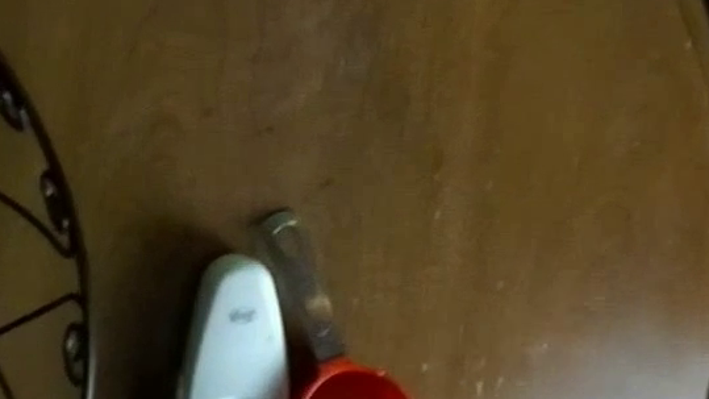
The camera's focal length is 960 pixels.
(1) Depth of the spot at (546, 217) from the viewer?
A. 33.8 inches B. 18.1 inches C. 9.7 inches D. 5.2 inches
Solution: B. 18.1 inches
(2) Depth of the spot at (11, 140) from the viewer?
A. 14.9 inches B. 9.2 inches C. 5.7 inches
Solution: A. 14.9 inches
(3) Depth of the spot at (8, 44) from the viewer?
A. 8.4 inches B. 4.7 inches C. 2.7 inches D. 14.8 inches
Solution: D. 14.8 inches
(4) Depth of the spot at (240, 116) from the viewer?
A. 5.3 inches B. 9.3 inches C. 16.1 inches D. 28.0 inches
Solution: C. 16.1 inches
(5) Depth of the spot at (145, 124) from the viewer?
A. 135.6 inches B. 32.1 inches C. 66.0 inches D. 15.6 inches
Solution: D. 15.6 inches
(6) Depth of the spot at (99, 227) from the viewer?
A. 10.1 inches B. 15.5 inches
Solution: B. 15.5 inches
